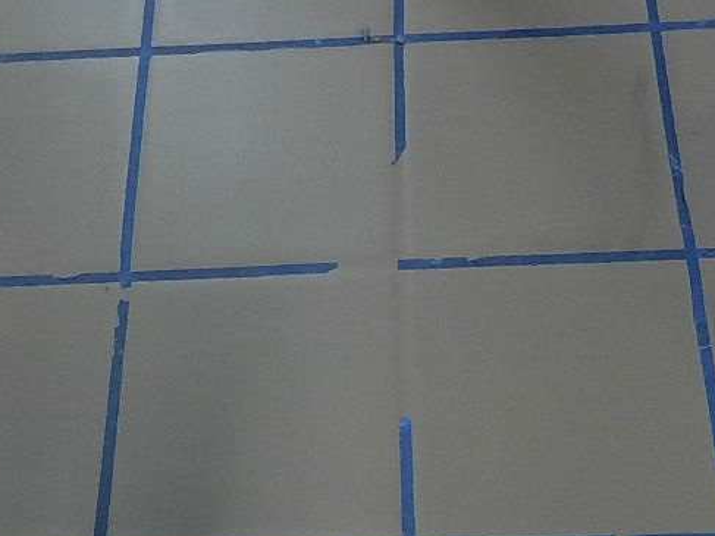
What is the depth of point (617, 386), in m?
0.831
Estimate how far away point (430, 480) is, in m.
0.804
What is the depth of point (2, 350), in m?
0.870
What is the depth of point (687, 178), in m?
0.903
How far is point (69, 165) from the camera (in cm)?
94.6
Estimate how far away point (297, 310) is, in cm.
87.2
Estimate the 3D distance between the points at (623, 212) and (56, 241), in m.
0.501
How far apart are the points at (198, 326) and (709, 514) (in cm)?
43.9
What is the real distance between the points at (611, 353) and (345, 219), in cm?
25.6
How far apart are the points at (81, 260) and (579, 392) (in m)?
0.444
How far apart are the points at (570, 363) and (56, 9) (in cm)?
61.7
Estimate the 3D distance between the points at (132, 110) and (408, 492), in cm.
44.5
